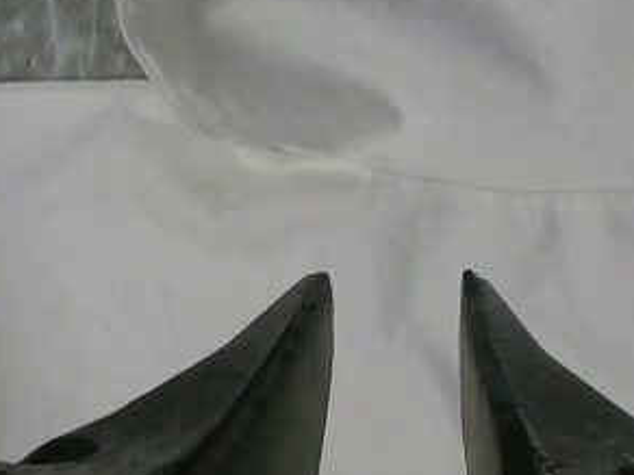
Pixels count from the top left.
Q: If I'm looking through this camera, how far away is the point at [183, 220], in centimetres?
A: About 30.7 cm from the camera.
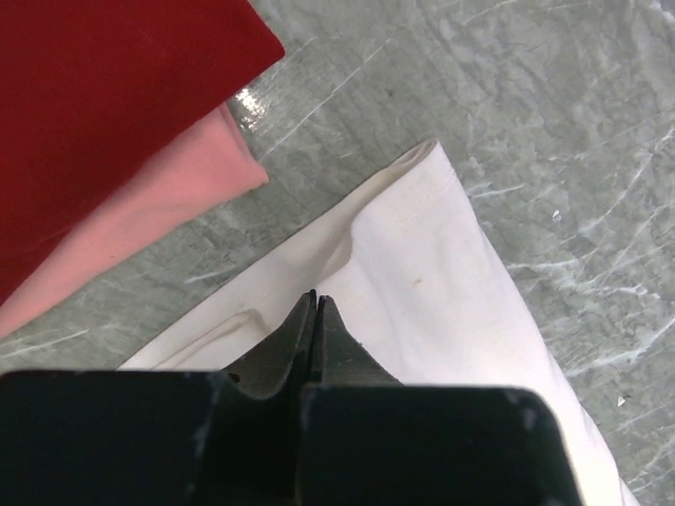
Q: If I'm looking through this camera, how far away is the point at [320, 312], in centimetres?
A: About 12.4 cm from the camera.
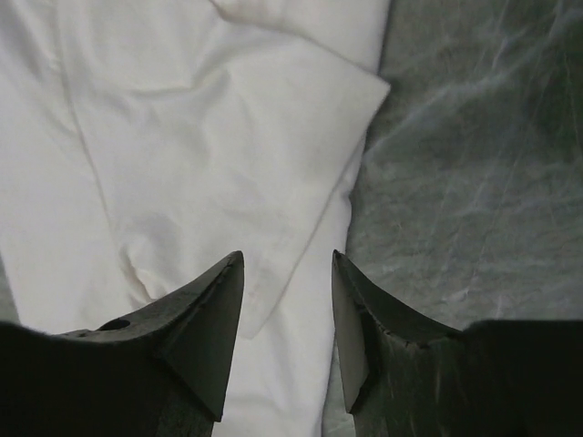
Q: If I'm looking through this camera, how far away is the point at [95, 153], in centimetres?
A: About 22.7 cm from the camera.
